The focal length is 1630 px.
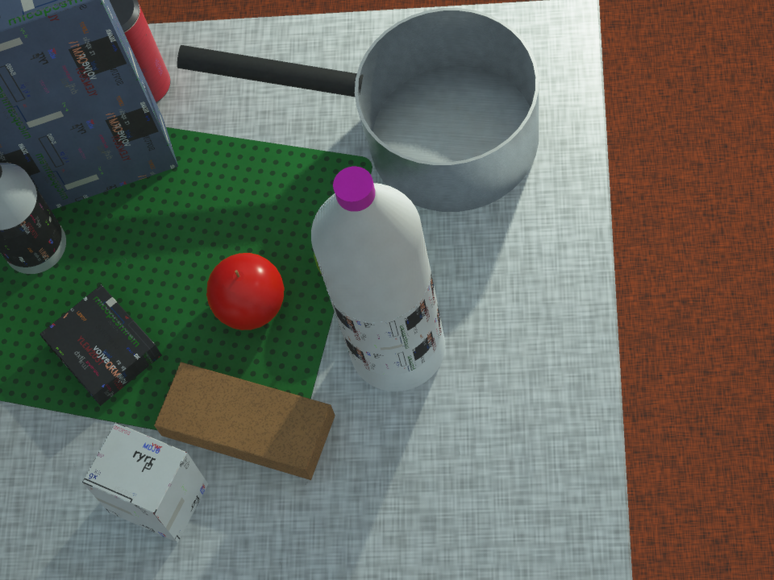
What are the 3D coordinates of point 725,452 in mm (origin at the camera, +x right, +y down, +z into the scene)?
(485, 233, 2332)

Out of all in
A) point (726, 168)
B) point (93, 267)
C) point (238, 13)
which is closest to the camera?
point (93, 267)

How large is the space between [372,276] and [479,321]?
0.254 metres

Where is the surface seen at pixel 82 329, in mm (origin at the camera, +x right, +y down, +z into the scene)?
(-282, 36, 1504)

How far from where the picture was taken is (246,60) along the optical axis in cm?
150.7

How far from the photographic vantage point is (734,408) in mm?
2359

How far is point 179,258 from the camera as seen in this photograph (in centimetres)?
155.5

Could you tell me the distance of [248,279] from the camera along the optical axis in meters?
1.464

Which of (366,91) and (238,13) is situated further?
(238,13)

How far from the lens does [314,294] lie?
152.2cm

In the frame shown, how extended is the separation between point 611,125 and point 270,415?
1.282 metres

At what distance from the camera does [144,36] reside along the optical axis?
5.079ft

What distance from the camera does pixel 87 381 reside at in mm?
1480

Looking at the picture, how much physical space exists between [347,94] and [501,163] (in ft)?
0.521

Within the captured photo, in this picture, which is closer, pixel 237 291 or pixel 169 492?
pixel 169 492

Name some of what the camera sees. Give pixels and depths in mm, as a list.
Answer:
- box (101, 345): 1494 mm

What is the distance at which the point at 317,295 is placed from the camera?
152.1 cm

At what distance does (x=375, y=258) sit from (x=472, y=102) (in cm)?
38.4
